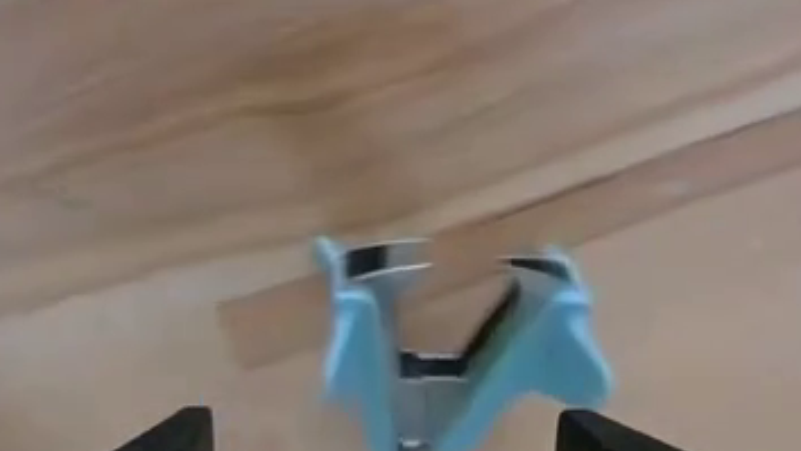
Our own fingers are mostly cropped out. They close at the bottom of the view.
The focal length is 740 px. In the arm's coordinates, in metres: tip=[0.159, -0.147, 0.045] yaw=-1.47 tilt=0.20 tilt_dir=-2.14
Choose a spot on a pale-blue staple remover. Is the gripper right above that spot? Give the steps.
Pale-blue staple remover: at (426, 400)
Going straight down, the gripper lands at: (345, 348)
Gap right in the image ≈ 0.017 m
Gap up in the image ≈ -0.016 m
Image right, in the arm's axes = (cos(yaw), sin(yaw)) = (cos(-1.47), sin(-1.47)) = (0.101, -0.995)
Image up, in the arm's axes = (-sin(yaw), cos(yaw)) = (0.995, 0.101)
Move = gap right × image right + gap up × image up = 0.017 × (0.101, -0.995) + (-0.016) × (0.995, 0.101) = (-0.014, -0.019) m
Target = tip + move = (0.159, -0.147) + (-0.014, -0.019) = (0.145, -0.166) m
Length of the move = √((-0.014)² + (-0.019)²) = 0.024 m
Lined up (within 0.02 m)? 0.024 ≥ 0.02, so no
